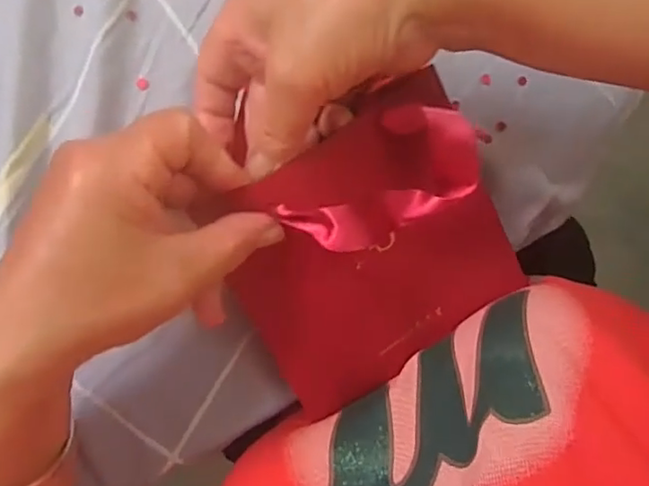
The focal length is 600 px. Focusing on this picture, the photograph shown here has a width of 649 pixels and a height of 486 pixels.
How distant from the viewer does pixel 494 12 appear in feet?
0.71

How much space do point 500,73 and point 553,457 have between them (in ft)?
0.68

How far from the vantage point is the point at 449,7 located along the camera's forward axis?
8.53 inches

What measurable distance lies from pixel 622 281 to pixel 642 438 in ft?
4.41

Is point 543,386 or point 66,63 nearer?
point 543,386

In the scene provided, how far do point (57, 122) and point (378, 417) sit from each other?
0.726ft

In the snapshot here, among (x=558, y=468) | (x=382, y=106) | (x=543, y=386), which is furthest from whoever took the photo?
(x=382, y=106)

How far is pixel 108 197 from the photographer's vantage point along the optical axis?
21.4 centimetres

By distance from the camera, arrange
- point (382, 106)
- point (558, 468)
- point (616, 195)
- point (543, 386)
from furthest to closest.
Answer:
1. point (616, 195)
2. point (382, 106)
3. point (543, 386)
4. point (558, 468)

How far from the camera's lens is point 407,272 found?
0.30 m

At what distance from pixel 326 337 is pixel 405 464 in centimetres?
7.1

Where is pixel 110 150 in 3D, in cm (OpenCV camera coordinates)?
(-7.5, -3.3, 21.8)

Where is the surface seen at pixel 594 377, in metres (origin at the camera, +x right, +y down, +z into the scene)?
(0.109, 0.054, 0.236)

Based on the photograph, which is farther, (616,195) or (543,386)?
(616,195)

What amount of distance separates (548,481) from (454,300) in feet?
0.39

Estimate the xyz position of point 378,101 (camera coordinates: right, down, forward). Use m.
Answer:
(0.025, -0.065, 0.275)

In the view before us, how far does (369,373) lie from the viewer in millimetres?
312

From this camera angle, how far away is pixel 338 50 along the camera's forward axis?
0.716 ft

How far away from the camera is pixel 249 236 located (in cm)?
25.1

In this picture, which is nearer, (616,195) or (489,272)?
(489,272)

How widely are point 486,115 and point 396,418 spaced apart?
0.17 metres

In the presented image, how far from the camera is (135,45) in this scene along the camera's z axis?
0.32 metres

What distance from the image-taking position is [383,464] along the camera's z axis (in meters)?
0.27
